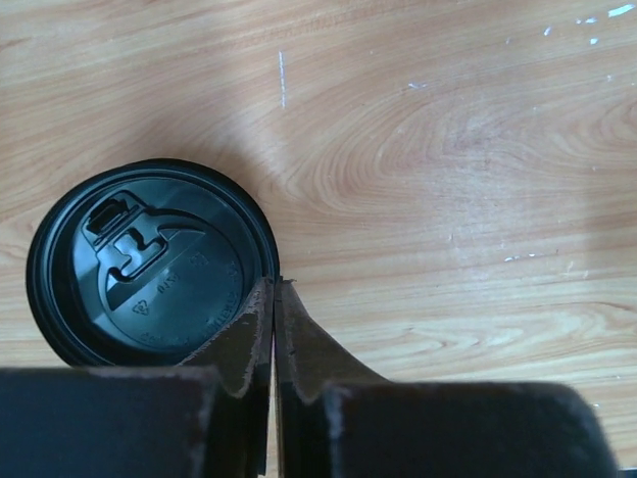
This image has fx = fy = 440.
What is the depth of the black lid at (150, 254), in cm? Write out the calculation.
Actual span ≈ 9.3 cm
Edge pixels: (49, 342), (234, 183)
Span in the image = √((234 - 49)² + (342 - 183)²) = 244 px
Distance from the camera = focal length · actual span / span in the image = 440 · 9.3 / 244 = 16.8 cm
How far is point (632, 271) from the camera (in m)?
0.191
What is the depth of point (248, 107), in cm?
19.0
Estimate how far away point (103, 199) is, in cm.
16.8
